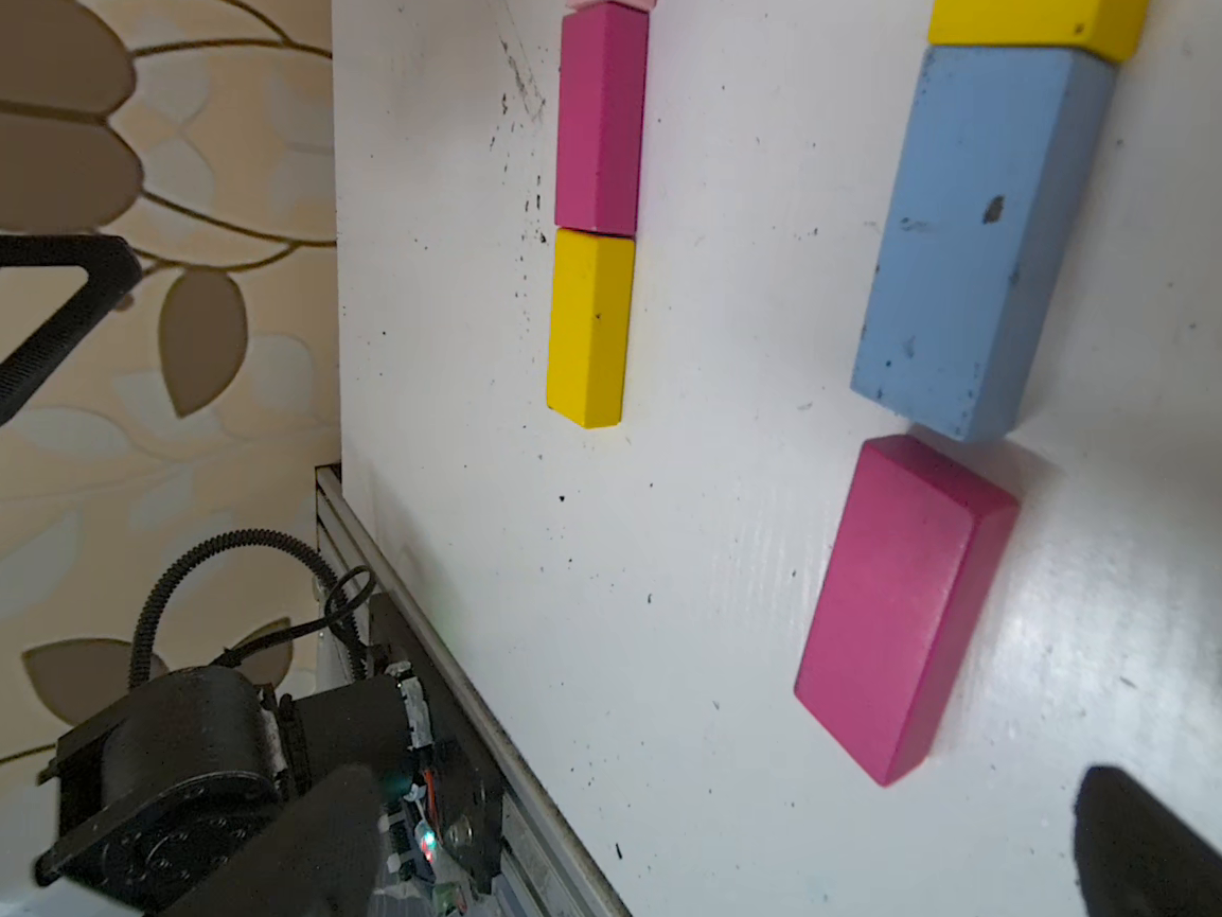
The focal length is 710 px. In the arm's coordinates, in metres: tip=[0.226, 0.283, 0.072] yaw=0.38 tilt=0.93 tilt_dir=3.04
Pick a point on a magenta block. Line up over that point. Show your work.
Magenta block: at (899, 604)
Where the gripper would land: (986, 671)
Gap right in the picture ≈ -0.010 m
Gap up in the picture ≈ 0.013 m
Picture right, in the arm's axes = (cos(yaw), sin(yaw)) = (cos(0.38), sin(0.38)) = (0.929, 0.371)
Picture up, in the arm's axes = (-sin(yaw), cos(yaw)) = (-0.371, 0.929)
Move = gap right · picture right + gap up · picture up = -0.010 · (0.929, 0.371) + 0.013 · (-0.371, 0.929) = (-0.014, 0.008) m
Goal = tip + move = (0.226, 0.283) + (-0.014, 0.008) = (0.212, 0.291) m
Distance to move = √((-0.014)² + 0.008²) = 0.016 m
Lined up already (within 0.02 m)? 0.016 < 0.02, so yes
